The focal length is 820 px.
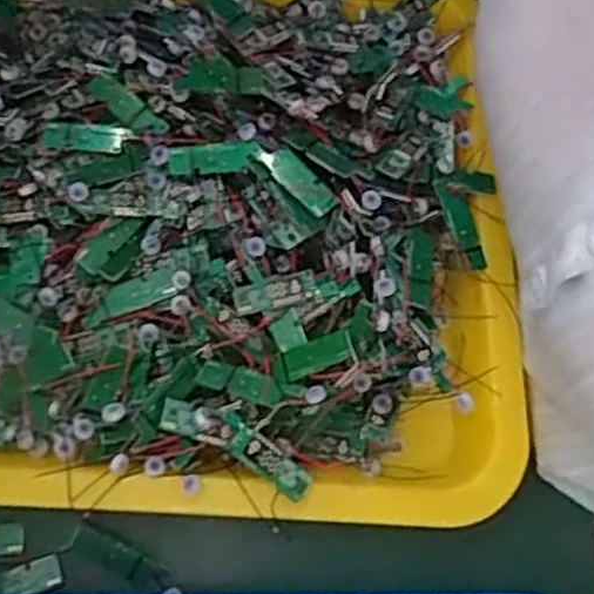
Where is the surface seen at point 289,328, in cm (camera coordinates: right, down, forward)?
(-0.4, 1.2, 35.7)

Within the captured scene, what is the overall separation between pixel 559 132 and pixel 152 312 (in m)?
0.179

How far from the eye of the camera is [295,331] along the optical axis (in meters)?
0.357

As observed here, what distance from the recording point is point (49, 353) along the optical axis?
34.8 centimetres

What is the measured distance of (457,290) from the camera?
1.246ft

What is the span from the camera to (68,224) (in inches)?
14.17

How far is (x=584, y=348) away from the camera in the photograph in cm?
27.8

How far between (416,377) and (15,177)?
19.2 cm

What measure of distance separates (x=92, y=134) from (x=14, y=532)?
175 mm

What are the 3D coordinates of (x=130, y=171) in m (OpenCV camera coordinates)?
(-0.075, -0.056, 0.360)

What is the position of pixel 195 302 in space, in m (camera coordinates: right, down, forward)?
(-0.044, 0.001, 0.356)

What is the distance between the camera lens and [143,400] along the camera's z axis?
0.348 meters

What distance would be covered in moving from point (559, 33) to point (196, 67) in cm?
16.5

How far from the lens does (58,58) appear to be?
374 mm

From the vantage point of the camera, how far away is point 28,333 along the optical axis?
350 mm

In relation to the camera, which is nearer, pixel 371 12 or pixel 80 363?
pixel 80 363

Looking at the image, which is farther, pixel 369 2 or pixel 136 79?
pixel 369 2

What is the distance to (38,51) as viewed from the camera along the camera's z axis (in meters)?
0.377

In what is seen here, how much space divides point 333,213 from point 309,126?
1.68 inches

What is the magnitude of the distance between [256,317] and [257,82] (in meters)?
0.106
